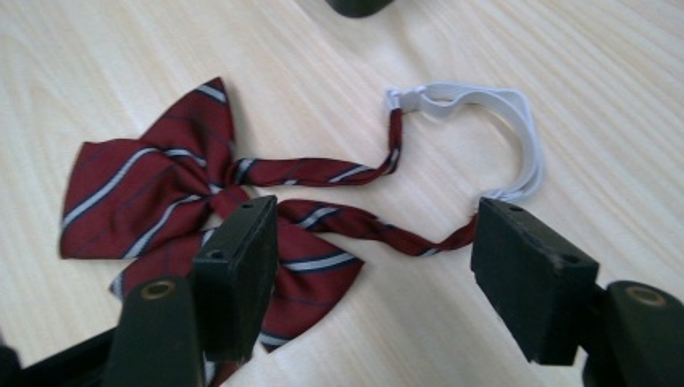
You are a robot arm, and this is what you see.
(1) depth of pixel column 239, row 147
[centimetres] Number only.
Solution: 17.8
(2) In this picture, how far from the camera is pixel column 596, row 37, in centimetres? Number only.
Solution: 17.4
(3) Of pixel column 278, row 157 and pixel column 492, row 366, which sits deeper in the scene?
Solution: pixel column 278, row 157
